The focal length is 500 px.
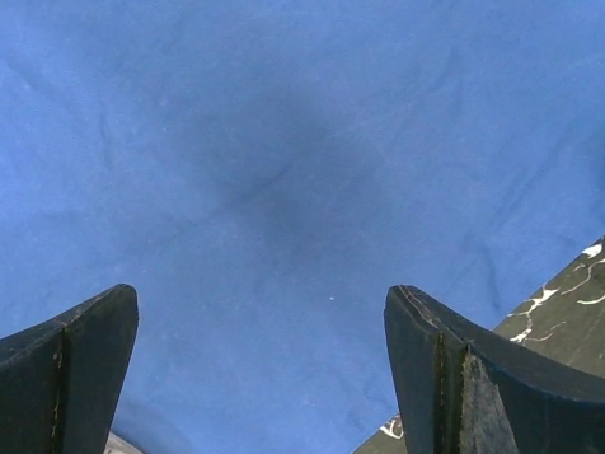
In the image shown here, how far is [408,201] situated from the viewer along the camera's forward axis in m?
0.263

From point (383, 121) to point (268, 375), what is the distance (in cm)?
15.1

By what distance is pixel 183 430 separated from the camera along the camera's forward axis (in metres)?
0.283

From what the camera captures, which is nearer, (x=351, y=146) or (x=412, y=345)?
(x=412, y=345)

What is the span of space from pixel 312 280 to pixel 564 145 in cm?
14.8

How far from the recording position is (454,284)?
10.69 inches

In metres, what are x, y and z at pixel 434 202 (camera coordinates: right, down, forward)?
(0.068, -0.012, 0.263)

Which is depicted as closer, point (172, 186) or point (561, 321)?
point (172, 186)

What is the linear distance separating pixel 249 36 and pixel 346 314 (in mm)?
152

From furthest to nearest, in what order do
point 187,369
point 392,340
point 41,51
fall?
point 187,369
point 41,51
point 392,340

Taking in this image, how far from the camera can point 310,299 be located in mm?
271

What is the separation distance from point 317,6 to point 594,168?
0.538 ft

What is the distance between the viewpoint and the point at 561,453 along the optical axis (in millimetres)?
59

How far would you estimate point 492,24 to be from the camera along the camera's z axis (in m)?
0.248

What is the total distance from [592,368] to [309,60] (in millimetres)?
237

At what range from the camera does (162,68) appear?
24.7 cm

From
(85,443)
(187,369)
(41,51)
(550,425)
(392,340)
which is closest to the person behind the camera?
(550,425)

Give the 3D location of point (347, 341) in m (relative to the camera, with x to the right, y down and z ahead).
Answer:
(0.025, 0.063, 0.276)

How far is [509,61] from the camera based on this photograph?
252mm

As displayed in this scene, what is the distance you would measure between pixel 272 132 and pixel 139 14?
0.086 meters

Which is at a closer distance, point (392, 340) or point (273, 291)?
point (392, 340)

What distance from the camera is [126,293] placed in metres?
0.135

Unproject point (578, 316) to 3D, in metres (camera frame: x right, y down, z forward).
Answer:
(0.157, 0.051, 0.286)
